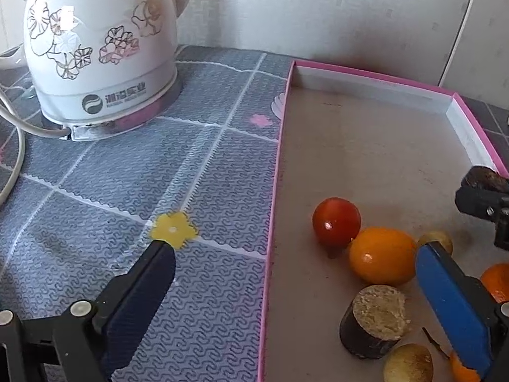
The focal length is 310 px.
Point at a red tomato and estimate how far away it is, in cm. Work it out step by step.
Pixel: (336, 221)
Opposite edges: (317, 241), (353, 205)
Size in the image = sqrt((353 - 317)**2 + (241 - 205)**2) = 51 px
Actual size ~ 3.0 cm
Depth = focal length * actual size / size in the image = 310 * 3.0 / 51 = 18.2 cm
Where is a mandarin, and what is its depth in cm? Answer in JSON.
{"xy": [505, 284], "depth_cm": 13.2}
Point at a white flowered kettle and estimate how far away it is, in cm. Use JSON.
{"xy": [96, 30], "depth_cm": 17.4}
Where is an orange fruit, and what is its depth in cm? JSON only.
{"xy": [382, 255], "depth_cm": 14.7}
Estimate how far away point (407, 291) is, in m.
0.16
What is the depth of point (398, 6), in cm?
33.0
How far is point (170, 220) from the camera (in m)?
0.18
